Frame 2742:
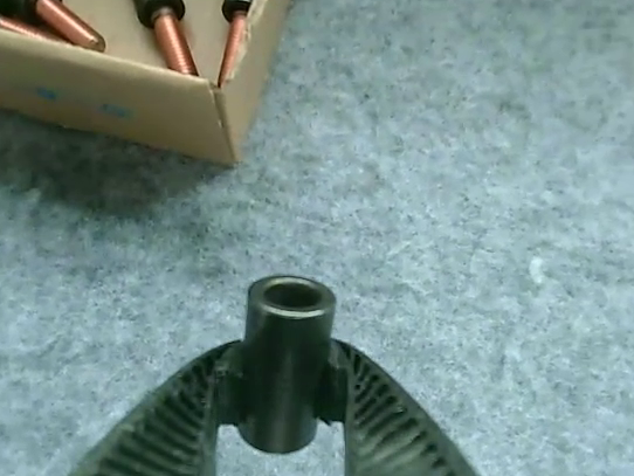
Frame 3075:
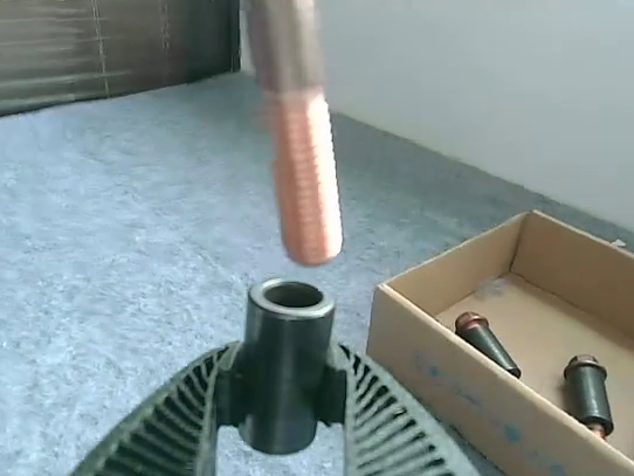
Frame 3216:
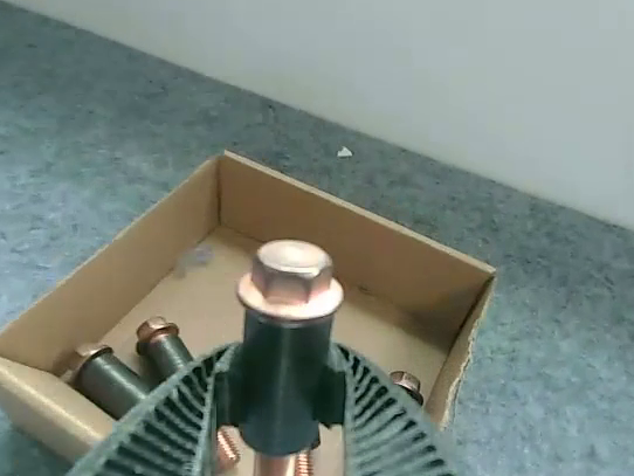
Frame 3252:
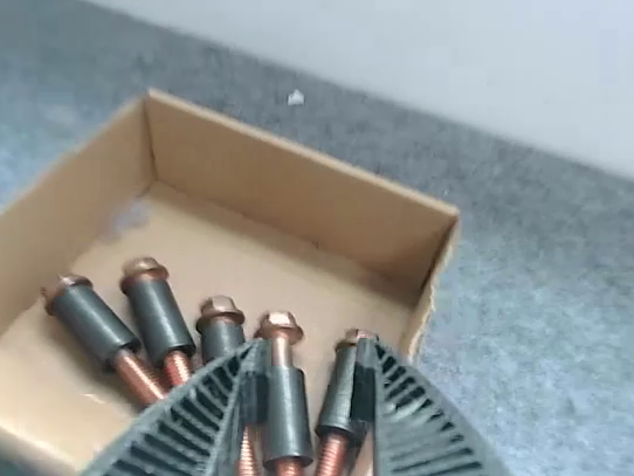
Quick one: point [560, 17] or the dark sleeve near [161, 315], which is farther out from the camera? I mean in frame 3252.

Point [560, 17]

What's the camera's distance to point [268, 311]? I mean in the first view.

Approx. 0.11 m

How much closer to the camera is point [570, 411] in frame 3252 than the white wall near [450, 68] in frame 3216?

0.12 m

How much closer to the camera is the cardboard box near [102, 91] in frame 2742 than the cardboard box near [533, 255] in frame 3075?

0.19 m

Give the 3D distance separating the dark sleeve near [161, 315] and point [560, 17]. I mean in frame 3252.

Approx. 0.25 m

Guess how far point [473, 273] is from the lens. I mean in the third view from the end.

Approx. 0.35 m

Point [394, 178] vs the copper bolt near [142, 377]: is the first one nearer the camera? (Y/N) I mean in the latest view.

N

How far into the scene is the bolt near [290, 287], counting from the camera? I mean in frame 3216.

Approx. 0.10 m

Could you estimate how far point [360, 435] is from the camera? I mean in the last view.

Approx. 0.19 m

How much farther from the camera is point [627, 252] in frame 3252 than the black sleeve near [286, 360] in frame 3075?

0.18 m

